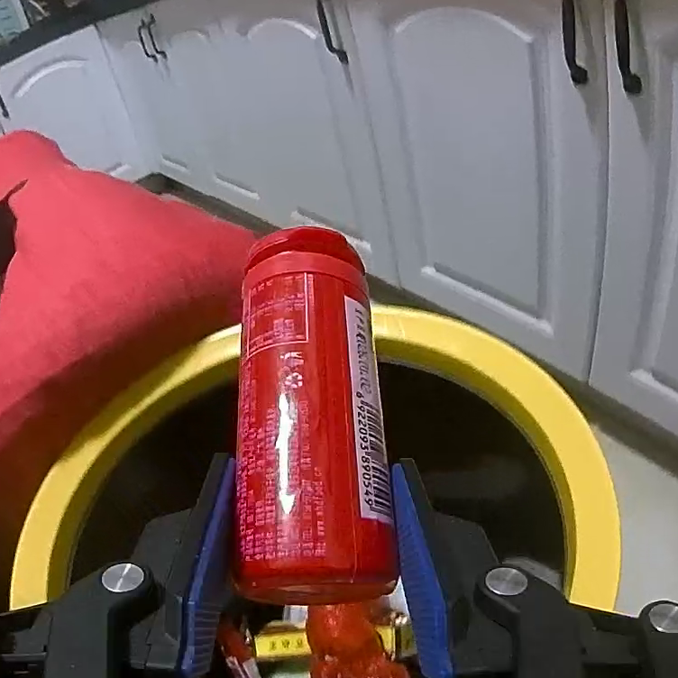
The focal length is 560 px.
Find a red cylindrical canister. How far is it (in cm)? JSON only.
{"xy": [316, 500], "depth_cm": 10.2}
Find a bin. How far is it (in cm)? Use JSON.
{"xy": [506, 455], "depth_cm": 25.8}
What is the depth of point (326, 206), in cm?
104.8
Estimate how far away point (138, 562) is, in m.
0.085
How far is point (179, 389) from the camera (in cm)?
30.7
